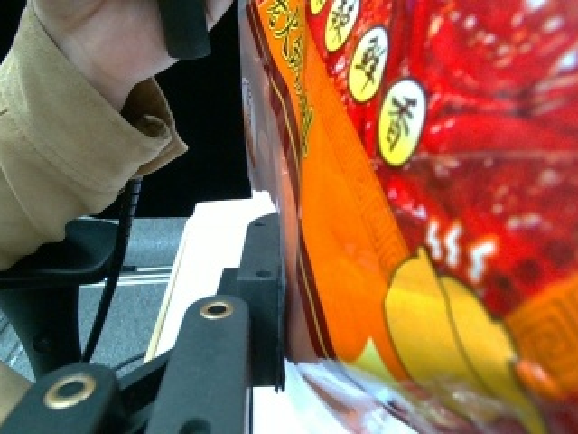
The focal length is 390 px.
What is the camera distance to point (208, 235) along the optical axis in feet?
1.389

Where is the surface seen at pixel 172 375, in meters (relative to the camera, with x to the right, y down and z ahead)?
(-0.019, 0.025, 0.062)

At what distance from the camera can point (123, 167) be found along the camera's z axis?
0.885 ft

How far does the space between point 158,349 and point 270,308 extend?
252mm

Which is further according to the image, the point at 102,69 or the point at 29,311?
the point at 29,311

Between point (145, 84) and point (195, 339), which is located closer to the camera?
point (195, 339)

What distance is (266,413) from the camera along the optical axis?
0.835 feet

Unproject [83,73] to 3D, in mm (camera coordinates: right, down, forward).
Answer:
(-123, -86, 233)

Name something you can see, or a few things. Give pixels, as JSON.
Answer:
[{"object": "bag", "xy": [494, 181]}]

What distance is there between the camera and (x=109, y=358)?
3.780 ft

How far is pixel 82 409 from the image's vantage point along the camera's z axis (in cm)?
5.6

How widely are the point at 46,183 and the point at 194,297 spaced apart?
0.148 m

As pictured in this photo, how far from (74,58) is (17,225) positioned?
165 mm

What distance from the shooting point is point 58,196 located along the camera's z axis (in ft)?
0.970

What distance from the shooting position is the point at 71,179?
27.3 centimetres

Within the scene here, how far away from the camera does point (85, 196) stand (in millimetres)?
296

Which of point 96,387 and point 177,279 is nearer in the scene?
point 96,387

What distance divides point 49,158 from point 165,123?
0.079 m
